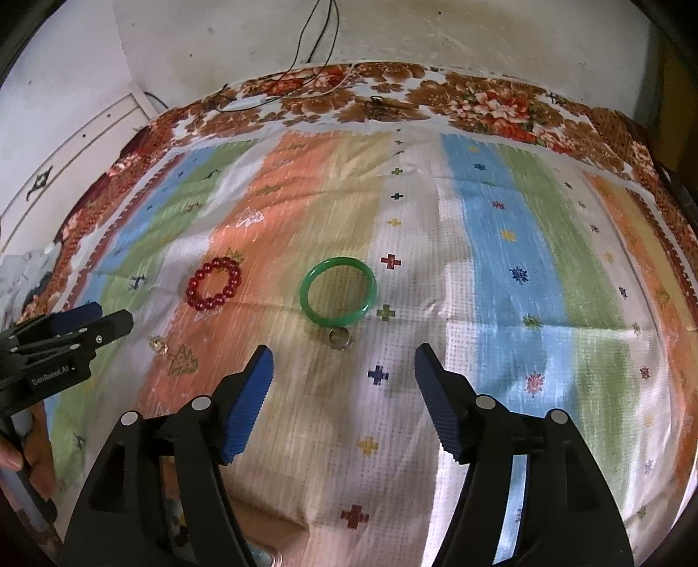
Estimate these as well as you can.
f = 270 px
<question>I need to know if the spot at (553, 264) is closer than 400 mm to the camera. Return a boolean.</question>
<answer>true</answer>
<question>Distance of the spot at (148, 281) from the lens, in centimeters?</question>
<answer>29</answer>
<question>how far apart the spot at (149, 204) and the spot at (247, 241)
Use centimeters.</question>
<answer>32</answer>
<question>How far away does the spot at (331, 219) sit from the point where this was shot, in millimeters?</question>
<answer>321</answer>
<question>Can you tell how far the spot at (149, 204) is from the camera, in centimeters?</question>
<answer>42</answer>
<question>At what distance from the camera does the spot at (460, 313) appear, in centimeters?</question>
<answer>23</answer>
